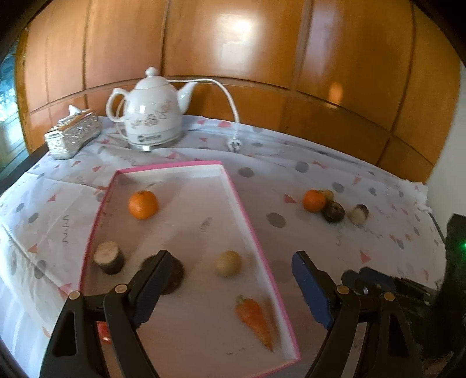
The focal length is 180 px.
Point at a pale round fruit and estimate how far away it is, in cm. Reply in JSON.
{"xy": [228, 263], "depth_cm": 16.7}
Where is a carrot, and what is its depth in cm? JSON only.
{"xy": [255, 321], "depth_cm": 13.0}
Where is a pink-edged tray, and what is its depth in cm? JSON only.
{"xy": [213, 213], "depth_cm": 24.0}
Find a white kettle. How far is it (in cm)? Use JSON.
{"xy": [150, 115], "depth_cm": 31.7}
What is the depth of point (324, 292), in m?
0.07
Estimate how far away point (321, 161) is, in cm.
43.1
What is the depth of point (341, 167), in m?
0.43
